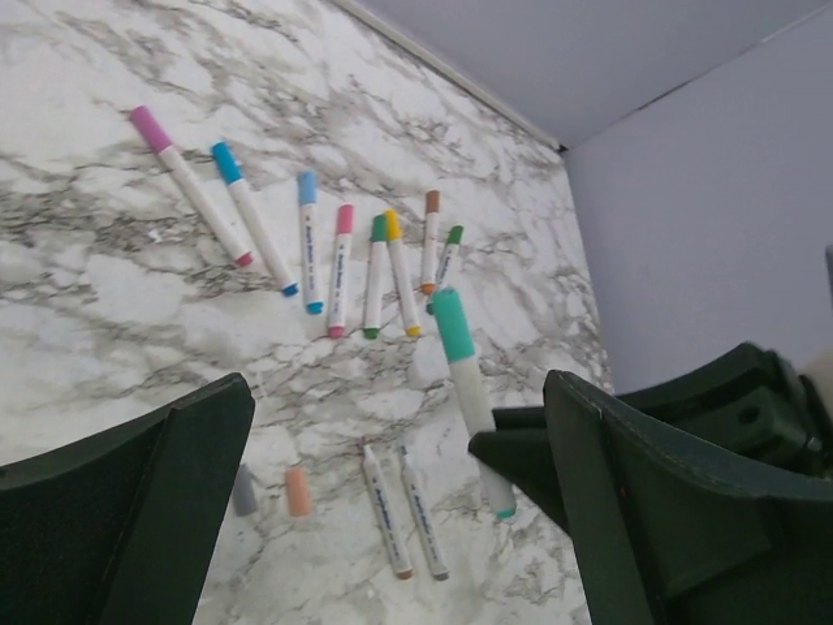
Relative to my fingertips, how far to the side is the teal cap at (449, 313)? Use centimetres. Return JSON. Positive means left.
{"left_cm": -2.0}
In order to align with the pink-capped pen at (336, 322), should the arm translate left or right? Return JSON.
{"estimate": "left"}
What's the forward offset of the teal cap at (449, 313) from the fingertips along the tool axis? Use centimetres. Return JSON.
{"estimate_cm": 5.7}
